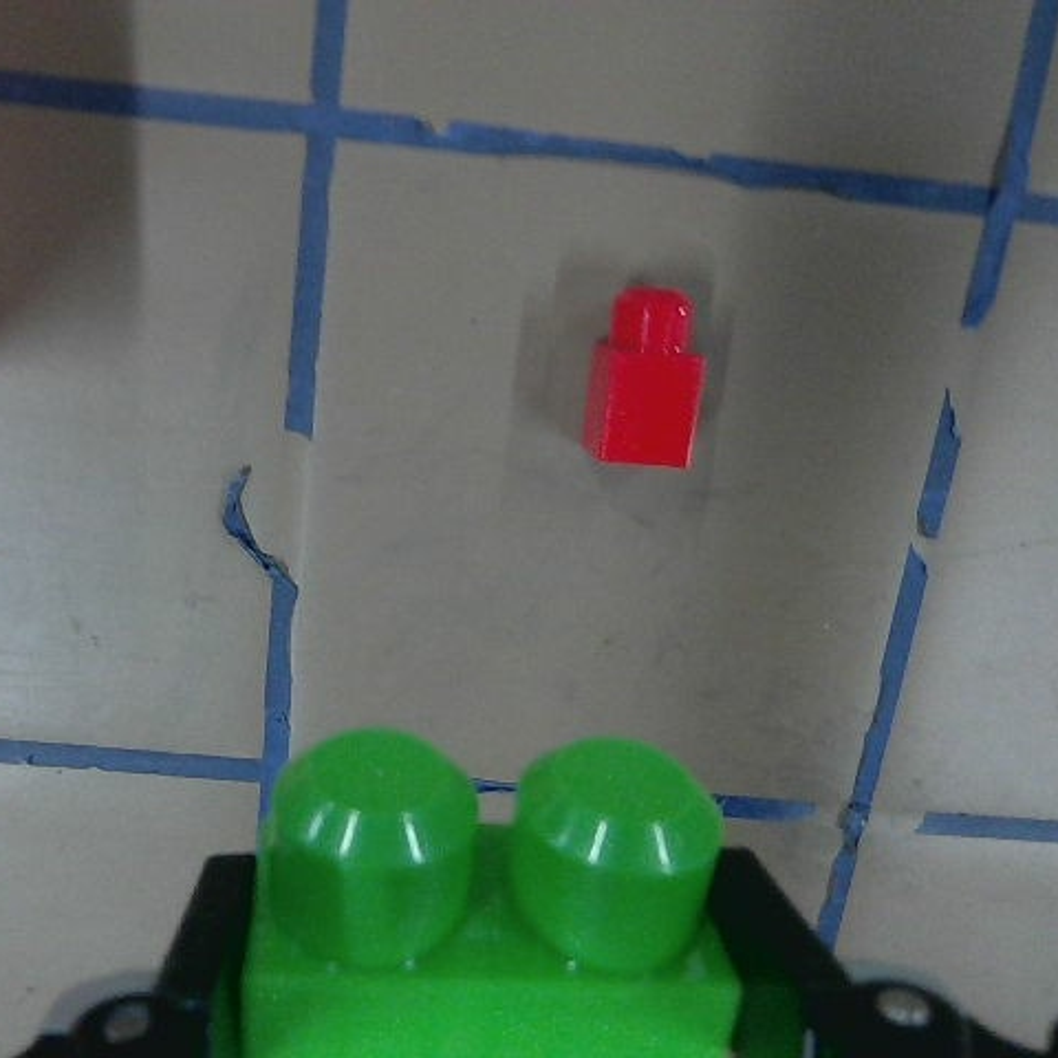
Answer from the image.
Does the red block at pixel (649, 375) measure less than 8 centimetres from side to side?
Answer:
Yes.
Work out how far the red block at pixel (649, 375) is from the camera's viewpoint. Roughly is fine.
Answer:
34 centimetres from the camera.
